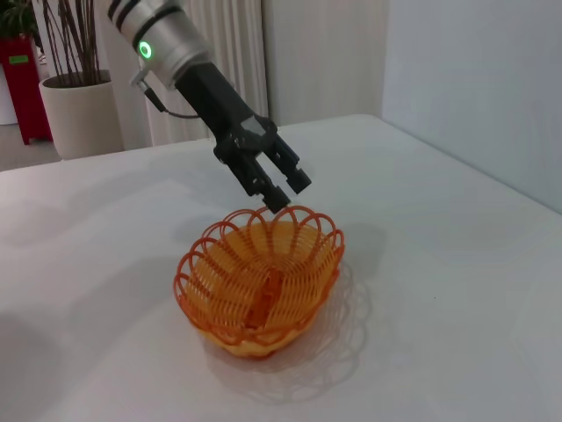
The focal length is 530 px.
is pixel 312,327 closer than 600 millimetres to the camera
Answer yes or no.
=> Yes
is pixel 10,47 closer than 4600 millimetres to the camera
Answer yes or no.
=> Yes
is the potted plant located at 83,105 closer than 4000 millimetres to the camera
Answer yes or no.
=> Yes
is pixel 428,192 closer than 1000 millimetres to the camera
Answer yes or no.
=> Yes
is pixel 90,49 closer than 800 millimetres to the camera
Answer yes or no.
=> No
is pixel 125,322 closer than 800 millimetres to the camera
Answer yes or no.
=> Yes
